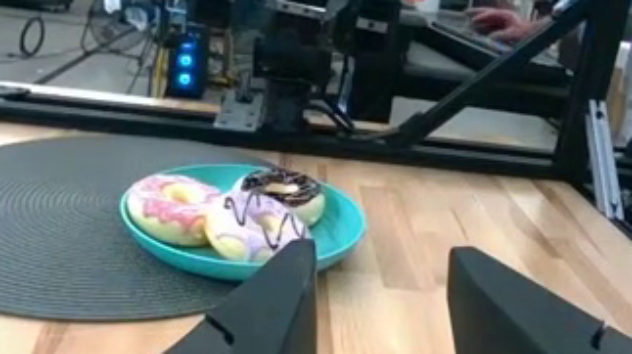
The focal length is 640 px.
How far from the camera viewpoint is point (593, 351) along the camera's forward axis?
0.069 metres

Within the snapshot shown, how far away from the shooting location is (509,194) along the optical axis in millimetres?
644

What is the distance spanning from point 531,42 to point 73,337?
55.8cm

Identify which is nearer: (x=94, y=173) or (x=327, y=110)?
(x=94, y=173)

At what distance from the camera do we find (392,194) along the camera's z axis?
1.986 feet

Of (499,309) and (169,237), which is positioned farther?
(169,237)

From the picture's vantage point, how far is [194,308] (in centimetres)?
39.7

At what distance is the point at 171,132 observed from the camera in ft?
2.282

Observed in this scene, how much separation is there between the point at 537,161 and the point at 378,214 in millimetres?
256

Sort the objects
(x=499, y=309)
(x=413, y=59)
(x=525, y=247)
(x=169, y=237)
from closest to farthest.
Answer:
(x=499, y=309) < (x=169, y=237) < (x=525, y=247) < (x=413, y=59)

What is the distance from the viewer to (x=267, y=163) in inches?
25.23

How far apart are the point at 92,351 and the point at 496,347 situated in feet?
1.031

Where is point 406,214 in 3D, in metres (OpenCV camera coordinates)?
(0.080, 0.033, 0.565)

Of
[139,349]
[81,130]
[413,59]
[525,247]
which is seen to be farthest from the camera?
[413,59]

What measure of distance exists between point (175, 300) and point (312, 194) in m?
0.143

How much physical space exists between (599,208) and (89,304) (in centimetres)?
49.2

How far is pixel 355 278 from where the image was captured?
0.453m

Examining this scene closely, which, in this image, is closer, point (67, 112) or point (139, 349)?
point (139, 349)

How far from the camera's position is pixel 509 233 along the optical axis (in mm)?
551

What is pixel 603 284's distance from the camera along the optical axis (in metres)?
0.486

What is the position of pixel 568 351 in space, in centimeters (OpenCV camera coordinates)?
(2.8, 1.9, 6.9)

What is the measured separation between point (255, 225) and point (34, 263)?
0.478ft

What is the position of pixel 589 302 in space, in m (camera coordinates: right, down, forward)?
(0.200, 0.091, 0.458)
